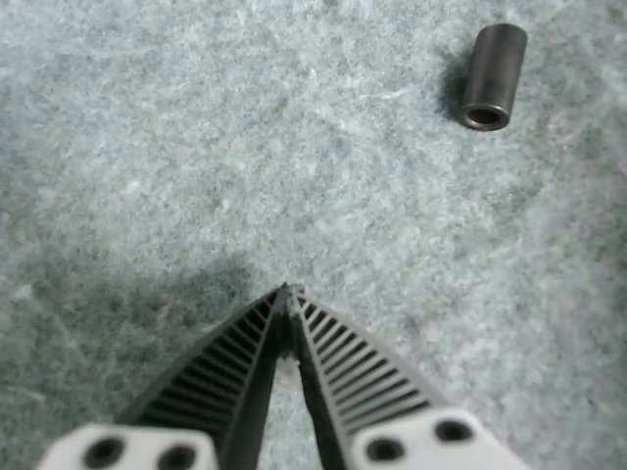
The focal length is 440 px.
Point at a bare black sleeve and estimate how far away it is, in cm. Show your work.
Pixel: (491, 77)
Edge pixels: (480, 129), (506, 24)
Size in the image = sqrt((506 - 480)^2 + (129 - 24)^2) = 108 px
Real size ≈ 3.7 cm
Distance from the camera = focal length * real size / size in the image = 440 * 3.7 / 108 = 15.1 cm
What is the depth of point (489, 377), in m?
0.143
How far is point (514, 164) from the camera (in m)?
0.158
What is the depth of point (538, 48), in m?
0.167
